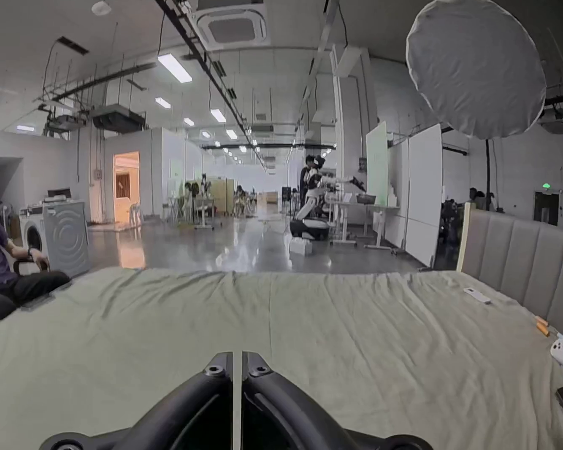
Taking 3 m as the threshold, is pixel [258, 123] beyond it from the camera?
yes

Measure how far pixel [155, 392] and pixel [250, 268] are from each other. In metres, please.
Looks like 2.53 m.

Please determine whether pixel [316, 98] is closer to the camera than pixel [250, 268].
no

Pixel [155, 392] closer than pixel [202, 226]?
yes

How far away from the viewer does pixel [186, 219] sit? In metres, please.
Depth: 6.45 m.

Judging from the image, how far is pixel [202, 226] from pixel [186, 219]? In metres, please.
Close to 1.12 m.

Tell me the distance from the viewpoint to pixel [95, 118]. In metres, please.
Pixel [95, 118] sits about 5.00 m away.

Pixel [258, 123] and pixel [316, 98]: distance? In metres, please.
Straight line: 2.28 m.

